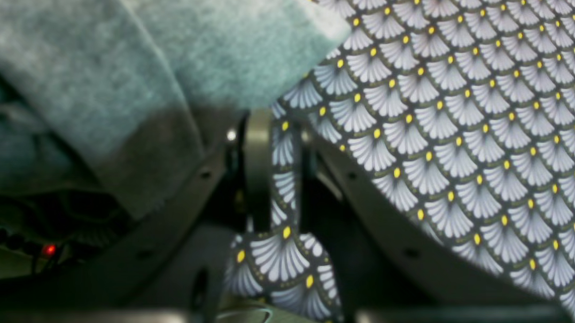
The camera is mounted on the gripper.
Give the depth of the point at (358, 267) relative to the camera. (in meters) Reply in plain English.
It's about 0.072 meters away.
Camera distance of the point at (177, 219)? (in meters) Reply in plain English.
It's 0.068 meters away.
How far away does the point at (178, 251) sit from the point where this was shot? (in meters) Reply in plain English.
The depth is 0.060 meters.
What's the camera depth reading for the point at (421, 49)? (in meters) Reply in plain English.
Close to 0.217 meters.
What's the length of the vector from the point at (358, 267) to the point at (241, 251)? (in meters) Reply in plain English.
About 0.094 meters, straight-line.
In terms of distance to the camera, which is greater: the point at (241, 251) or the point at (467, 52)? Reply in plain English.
Probably the point at (467, 52).
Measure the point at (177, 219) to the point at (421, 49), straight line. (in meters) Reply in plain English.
roughly 0.216 meters
